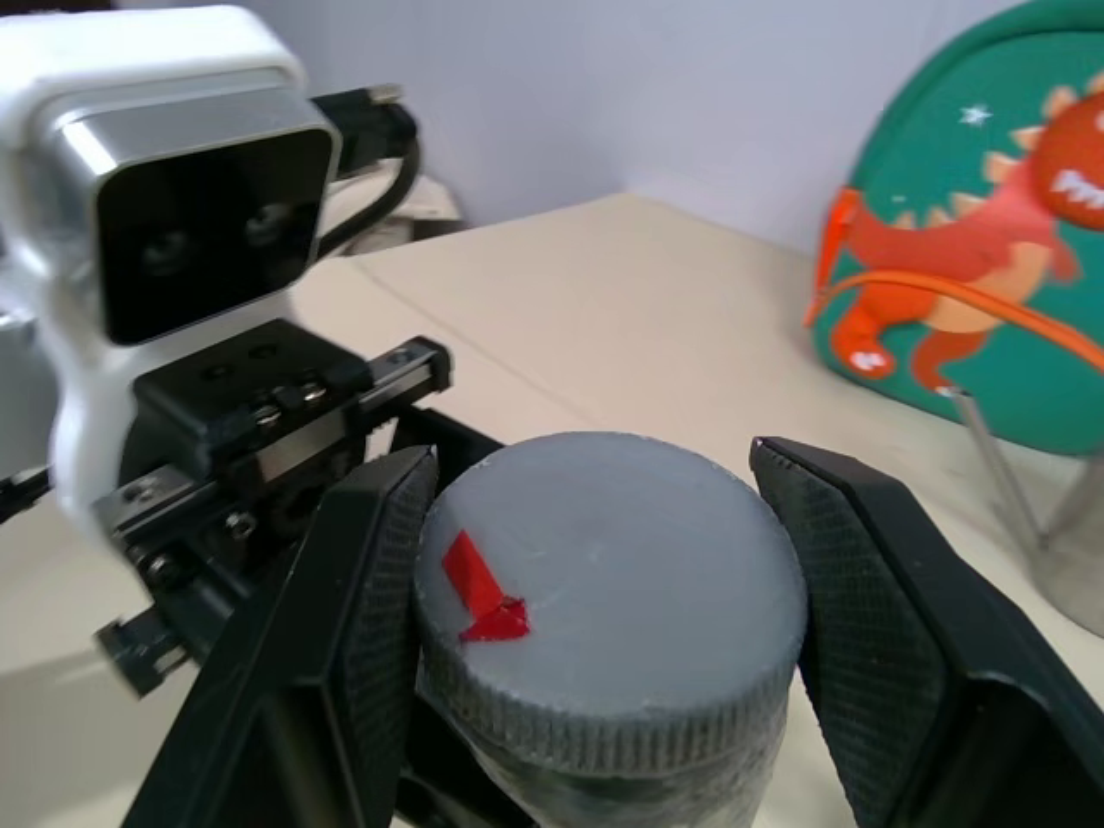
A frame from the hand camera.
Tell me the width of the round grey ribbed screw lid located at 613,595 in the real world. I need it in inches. It's about 1.7 inches across.
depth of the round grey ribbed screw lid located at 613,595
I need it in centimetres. I'd estimate 7.7 centimetres.
